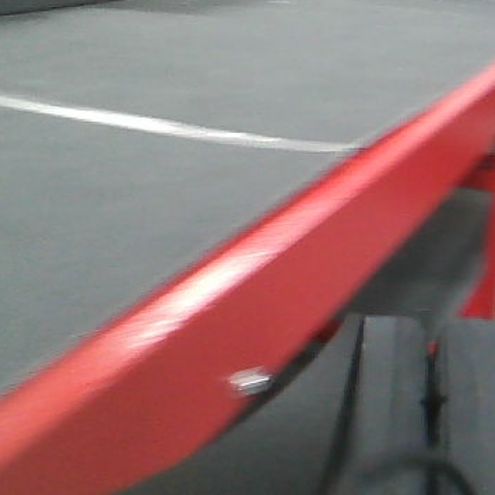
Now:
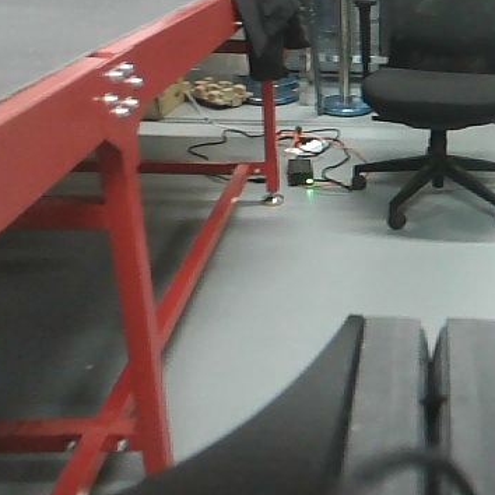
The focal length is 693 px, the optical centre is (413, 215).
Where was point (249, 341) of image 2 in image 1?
out of view
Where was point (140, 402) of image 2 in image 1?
hidden
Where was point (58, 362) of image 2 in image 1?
[396, 300]
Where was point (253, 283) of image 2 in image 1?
out of view
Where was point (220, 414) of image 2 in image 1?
out of view
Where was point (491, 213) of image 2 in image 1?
out of view
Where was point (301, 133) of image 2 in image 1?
out of view
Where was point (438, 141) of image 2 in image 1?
out of view
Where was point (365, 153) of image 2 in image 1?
out of view
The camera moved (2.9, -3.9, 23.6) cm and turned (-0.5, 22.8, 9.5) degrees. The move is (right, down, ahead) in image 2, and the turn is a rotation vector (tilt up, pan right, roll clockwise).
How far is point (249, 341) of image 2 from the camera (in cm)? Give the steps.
Same point in image 1: out of view, so can't triangulate
Estimated depth ≈ 167.6 cm
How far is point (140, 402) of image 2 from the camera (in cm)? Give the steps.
Same point in image 1: hidden, so can't triangulate
Estimated depth ≈ 113.8 cm
